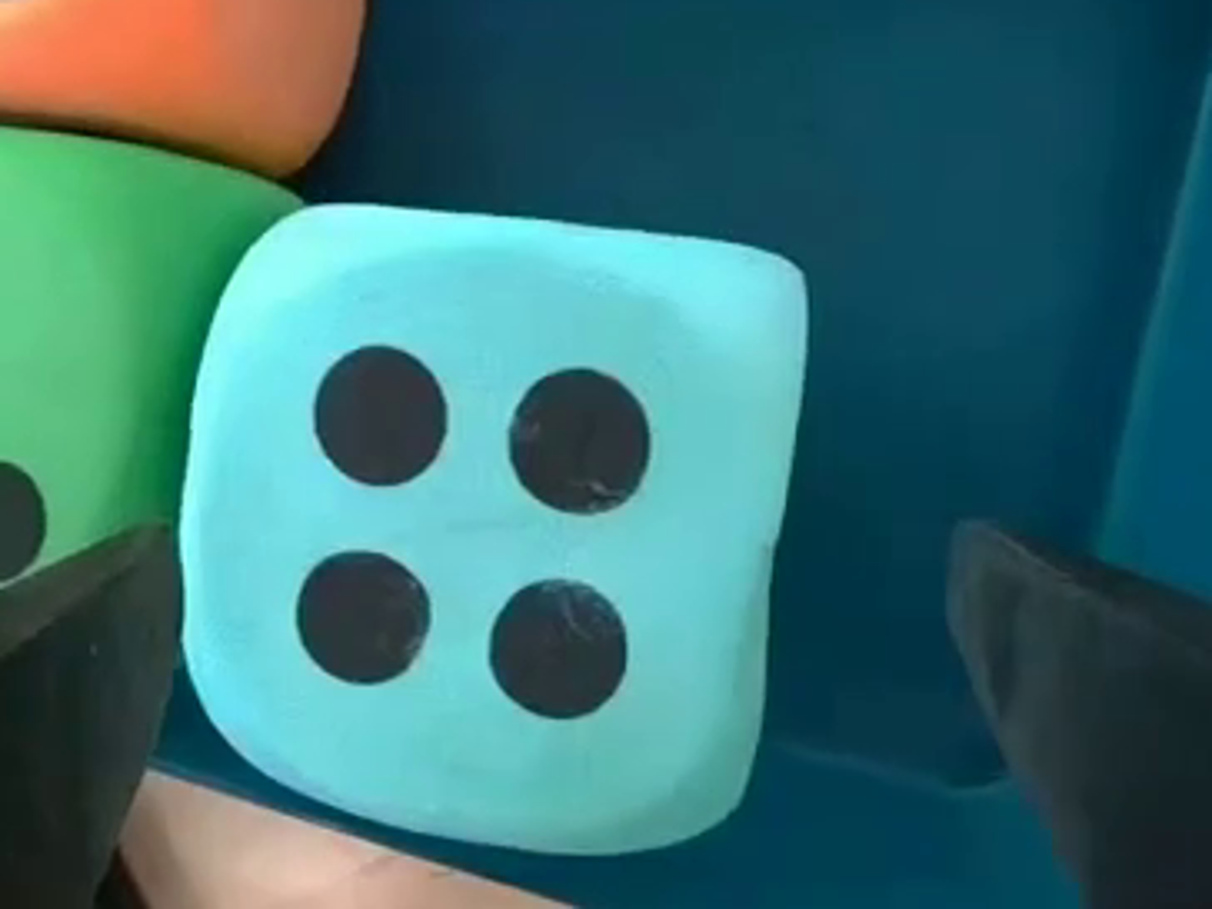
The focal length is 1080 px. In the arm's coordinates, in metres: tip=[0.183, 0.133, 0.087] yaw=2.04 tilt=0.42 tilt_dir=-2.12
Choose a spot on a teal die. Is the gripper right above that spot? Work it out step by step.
Teal die: at (487, 531)
Where the gripper would land: (594, 537)
Error right in the picture ≈ -0.012 m
Error up in the picture ≈ 0.001 m
Picture right, in the arm's axes = (cos(yaw), sin(yaw)) = (cos(2.04), sin(2.04)) = (-0.452, 0.892)
Picture up, in the arm's axes = (-sin(yaw), cos(yaw)) = (-0.892, -0.452)
Move = error right × picture right + error up × picture up = -0.012 × (-0.452, 0.892) + 0.001 × (-0.892, -0.452) = (0.005, -0.011) m
New position = tip + move = (0.183, 0.133) + (0.005, -0.011) = (0.188, 0.122) m
Length of the move = √(0.005² + (-0.011)²) = 0.012 m
Lined up (within 0.02 m)? 0.012 < 0.02, so yes
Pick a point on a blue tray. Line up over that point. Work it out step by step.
Blue tray: at (1000, 161)
Where the gripper would land: (594, 537)
Error right in the picture ≈ 0.064 m
Error up in the picture ≈ 0.057 m
Picture right, in the arm's axes = (cos(yaw), sin(yaw)) = (cos(2.04), sin(2.04)) = (-0.452, 0.892)
Picture up, in the arm's axes = (-sin(yaw), cos(yaw)) = (-0.892, -0.452)
Move = error right × picture right + error up × picture up = 0.064 × (-0.452, 0.892) + 0.057 × (-0.892, -0.452) = (-0.080, 0.031) m
New position = tip + move = (0.183, 0.133) + (-0.080, 0.031) = (0.103, 0.164) m
Length of the move = √((-0.080)² + 0.031²) = 0.086 m
Lined up to begin with (within 0.02 m)? 0.086 ≥ 0.02, so no
